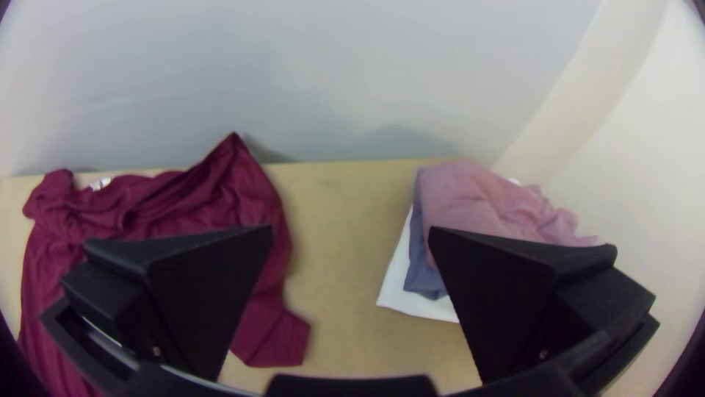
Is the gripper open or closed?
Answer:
The gripper is open, with its two black fingers spread wide apart.
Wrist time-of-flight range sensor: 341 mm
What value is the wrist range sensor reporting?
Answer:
341 mm
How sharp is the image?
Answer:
The image is somewhat soft and slightly blurry, with little fine detail.
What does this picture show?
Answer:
Two black gripper fingers are above a tan surface with a dark red cloth on the left and a stack of pink, bluish-grey and white fabric on the right, against a pale wall.
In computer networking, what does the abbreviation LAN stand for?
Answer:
Local area network
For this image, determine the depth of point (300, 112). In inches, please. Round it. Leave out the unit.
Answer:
14
